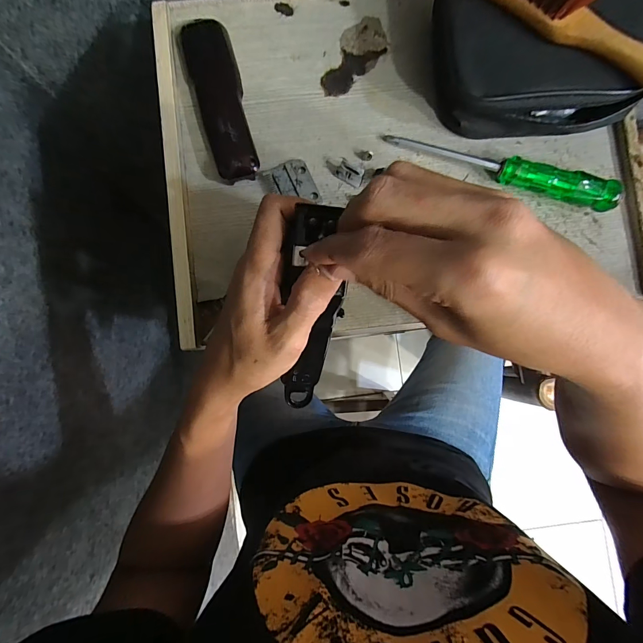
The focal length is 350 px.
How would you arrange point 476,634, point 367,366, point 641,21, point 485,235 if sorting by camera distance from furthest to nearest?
point 367,366 > point 641,21 > point 476,634 > point 485,235

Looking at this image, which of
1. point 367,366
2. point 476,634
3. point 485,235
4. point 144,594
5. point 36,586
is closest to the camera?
point 485,235

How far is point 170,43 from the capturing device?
29.7 centimetres

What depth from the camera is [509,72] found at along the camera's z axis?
0.25 meters

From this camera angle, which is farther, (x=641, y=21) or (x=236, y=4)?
(x=236, y=4)

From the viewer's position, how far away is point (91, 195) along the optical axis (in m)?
0.56

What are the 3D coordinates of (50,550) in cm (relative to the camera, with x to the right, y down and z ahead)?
(-30.2, 25.5, 39.2)

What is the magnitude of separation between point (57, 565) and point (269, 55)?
576 mm

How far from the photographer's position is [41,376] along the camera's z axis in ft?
1.37

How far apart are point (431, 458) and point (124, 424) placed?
19.14 inches

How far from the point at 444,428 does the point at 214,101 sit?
1.784 feet

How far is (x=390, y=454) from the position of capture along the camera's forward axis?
49.9 cm

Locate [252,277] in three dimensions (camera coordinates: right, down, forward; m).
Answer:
(-0.042, -0.027, 0.215)

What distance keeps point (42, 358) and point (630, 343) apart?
0.54 meters

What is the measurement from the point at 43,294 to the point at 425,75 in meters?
0.49

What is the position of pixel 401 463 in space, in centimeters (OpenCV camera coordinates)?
(10.9, 19.4, 48.4)

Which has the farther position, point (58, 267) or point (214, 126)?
point (58, 267)

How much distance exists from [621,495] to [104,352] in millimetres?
653

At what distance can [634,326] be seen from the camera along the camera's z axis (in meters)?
0.17

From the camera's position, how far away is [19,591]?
0.35 m

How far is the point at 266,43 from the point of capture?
0.999 ft

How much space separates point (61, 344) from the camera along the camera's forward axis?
456mm

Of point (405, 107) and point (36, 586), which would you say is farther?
point (36, 586)
